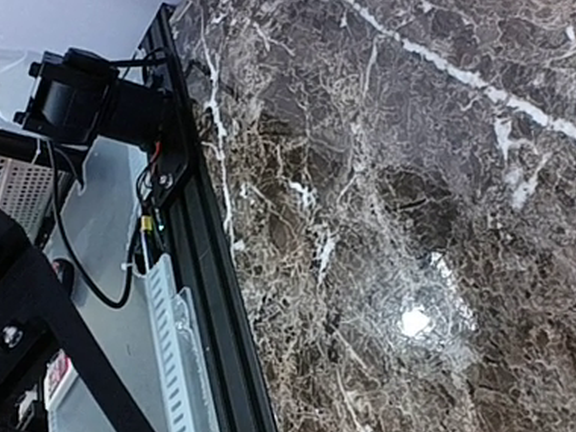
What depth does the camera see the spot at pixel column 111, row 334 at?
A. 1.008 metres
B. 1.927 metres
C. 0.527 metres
C.
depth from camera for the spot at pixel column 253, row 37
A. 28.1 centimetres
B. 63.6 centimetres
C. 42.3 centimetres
C.
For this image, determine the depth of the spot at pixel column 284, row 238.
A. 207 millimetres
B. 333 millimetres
B.
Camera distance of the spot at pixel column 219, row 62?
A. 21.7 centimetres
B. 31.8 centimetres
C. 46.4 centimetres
C.
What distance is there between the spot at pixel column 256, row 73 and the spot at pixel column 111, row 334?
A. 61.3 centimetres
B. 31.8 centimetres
B.
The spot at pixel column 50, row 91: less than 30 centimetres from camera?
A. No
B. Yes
A.
